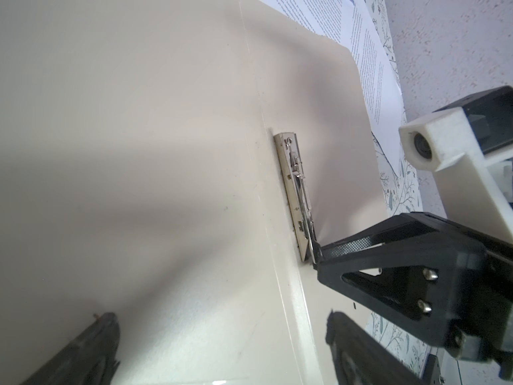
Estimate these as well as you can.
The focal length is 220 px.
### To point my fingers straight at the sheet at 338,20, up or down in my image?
Up

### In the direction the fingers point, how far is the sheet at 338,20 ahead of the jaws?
31.0 centimetres

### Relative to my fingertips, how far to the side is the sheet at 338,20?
Right by 16.0 centimetres

